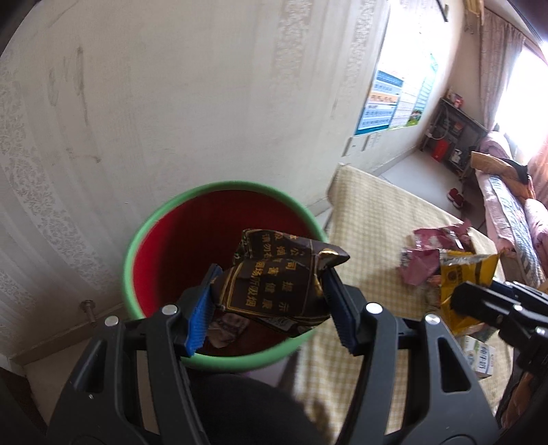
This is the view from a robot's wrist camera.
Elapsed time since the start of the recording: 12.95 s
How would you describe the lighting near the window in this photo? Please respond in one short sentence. Bright light comes through the window at the right, which appears overexposed.
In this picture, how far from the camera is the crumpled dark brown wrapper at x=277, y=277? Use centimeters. Somewhere near 9.7 centimetres.
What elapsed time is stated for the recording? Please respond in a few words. 12.95 seconds.
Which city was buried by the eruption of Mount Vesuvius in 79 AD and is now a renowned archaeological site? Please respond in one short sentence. Pompeii was buried by the eruption of Mount Vesuvius in 79 AD.
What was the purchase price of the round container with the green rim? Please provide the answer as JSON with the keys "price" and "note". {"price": null, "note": "The purchase price cannot be determined from the photo."}
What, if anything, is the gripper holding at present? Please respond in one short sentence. The gripper is holding a crumpled, shiny dark brown wrapper.
